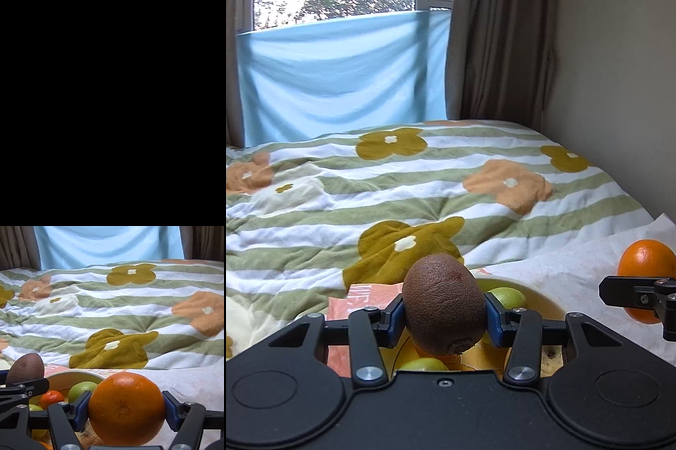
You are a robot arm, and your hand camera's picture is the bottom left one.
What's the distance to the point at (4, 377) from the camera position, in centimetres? ~21.2 centimetres
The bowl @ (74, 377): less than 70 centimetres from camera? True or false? True
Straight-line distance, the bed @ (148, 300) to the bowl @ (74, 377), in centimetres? ~60.3 centimetres
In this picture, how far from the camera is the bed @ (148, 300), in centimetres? ~81.3 centimetres
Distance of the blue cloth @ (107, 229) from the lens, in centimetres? ~127.8 centimetres
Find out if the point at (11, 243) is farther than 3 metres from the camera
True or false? False
